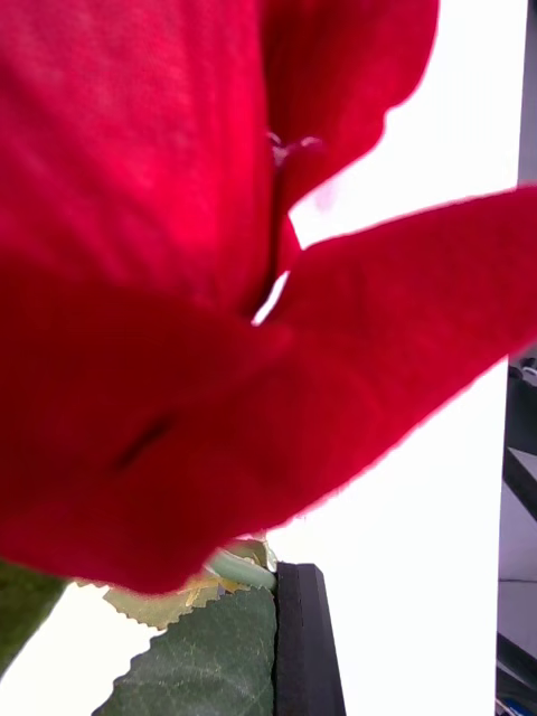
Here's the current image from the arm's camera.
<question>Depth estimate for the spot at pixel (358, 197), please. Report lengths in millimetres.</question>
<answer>It's roughly 260 mm from the lens.</answer>
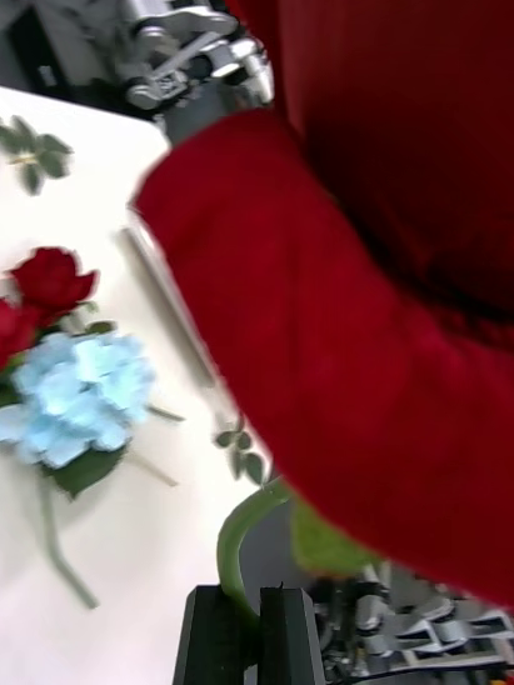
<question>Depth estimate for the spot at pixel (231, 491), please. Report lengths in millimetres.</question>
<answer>It's roughly 776 mm from the lens.</answer>
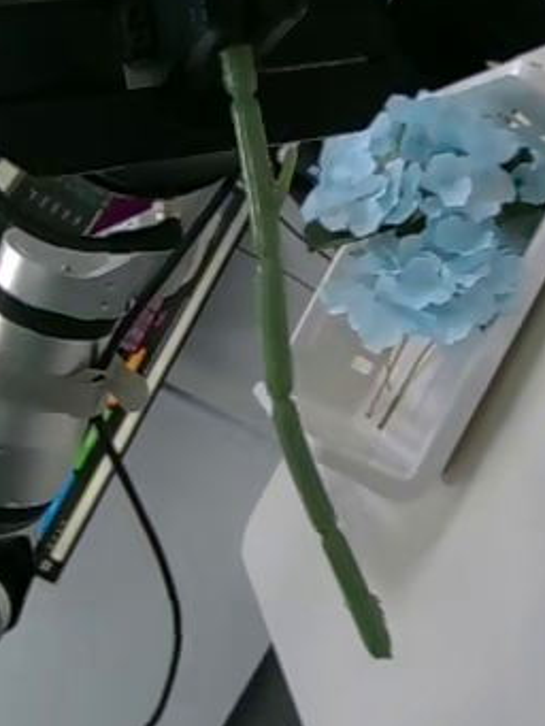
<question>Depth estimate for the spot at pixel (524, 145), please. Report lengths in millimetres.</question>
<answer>It's roughly 701 mm from the lens.</answer>
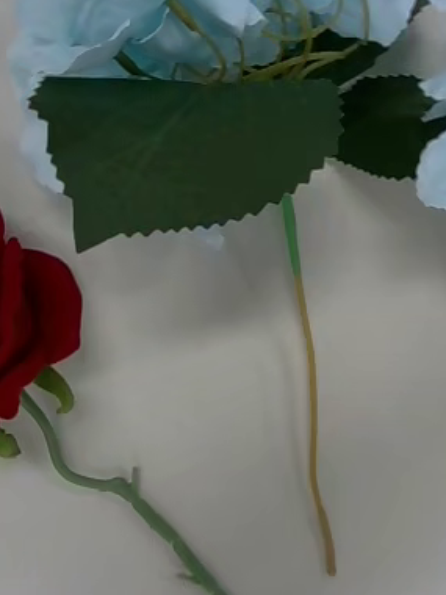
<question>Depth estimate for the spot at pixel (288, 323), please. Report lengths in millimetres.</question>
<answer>It's roughly 288 mm from the lens.</answer>
